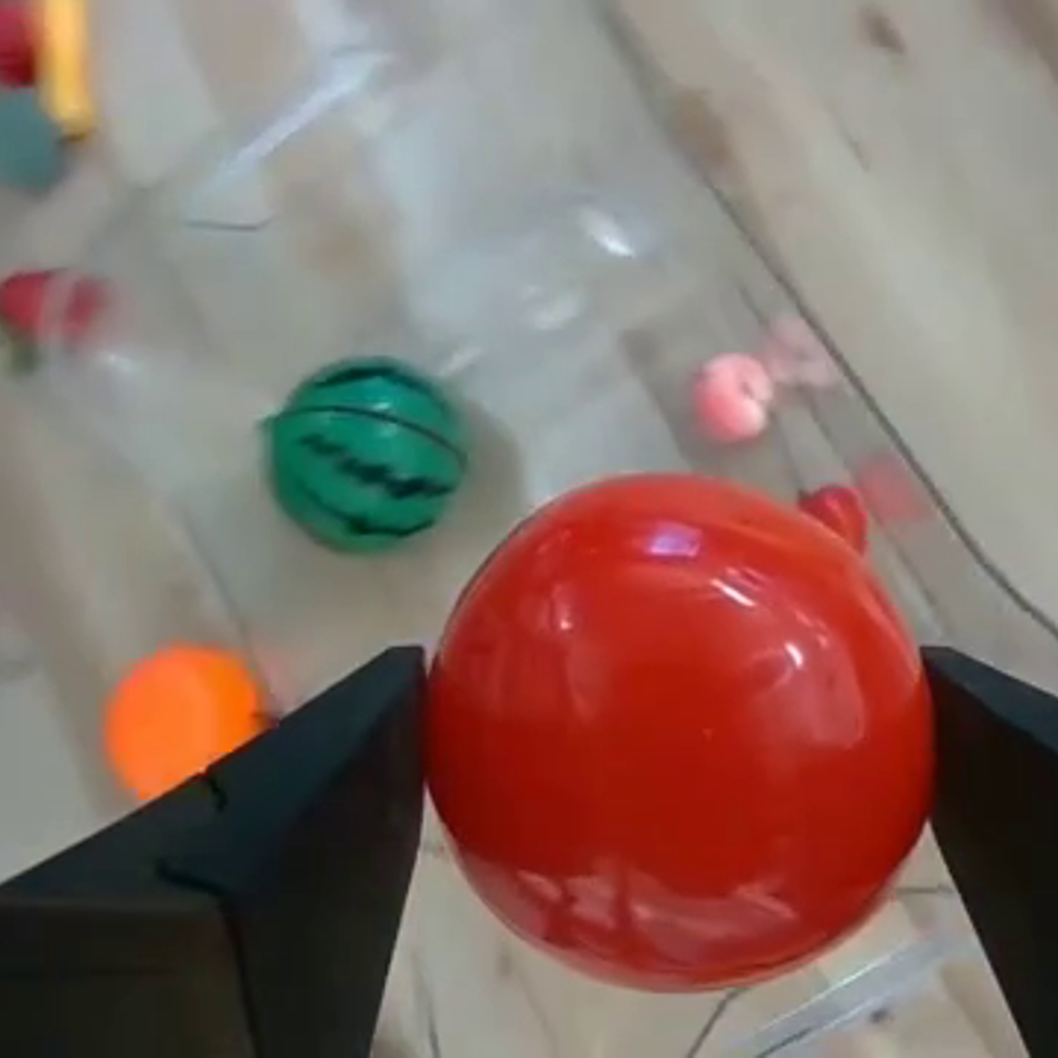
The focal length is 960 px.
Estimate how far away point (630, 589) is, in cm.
9.2
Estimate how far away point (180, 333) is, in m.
0.363
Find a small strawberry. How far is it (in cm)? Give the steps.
Pixel: (16, 298)
Edges: (4, 334), (90, 278)
Size in the image = √((90 − 4)² + (334 − 278)²) = 103 px
Real size ≈ 3.9 cm
Depth = focal length × real size / size in the image = 960 × 3.9 / 103 = 36.3 cm
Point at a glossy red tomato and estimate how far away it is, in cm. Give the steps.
Pixel: (683, 733)
Edges: (680, 477), (680, 988)
Size in the image = 988 − 477 = 511 px
Real size ≈ 5.1 cm
Depth = focal length × real size / size in the image = 960 × 5.1 / 511 = 9.6 cm
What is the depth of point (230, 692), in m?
0.321
